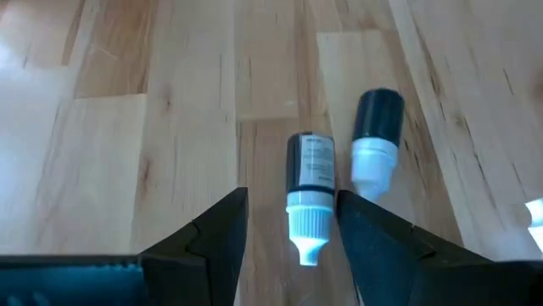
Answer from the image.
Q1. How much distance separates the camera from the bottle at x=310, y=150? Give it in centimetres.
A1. 10.2 centimetres

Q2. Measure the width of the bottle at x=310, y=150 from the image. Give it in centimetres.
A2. 1.6 centimetres

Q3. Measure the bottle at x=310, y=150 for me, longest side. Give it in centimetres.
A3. 4.8 centimetres

